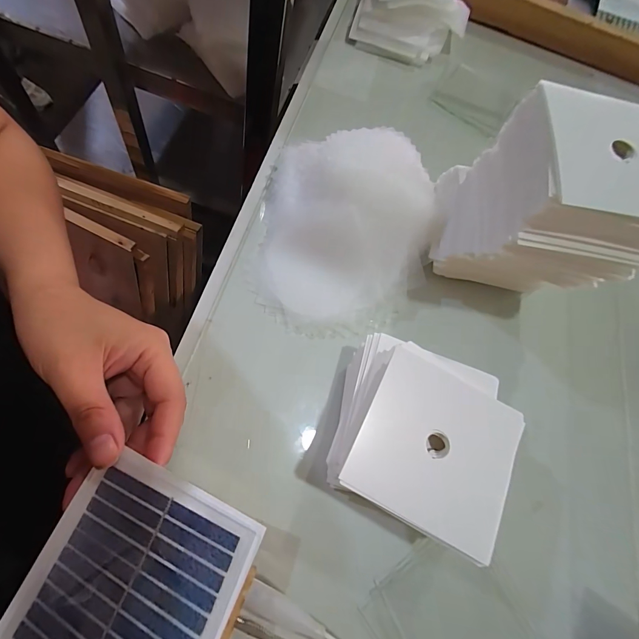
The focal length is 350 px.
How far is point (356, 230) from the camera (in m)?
0.289
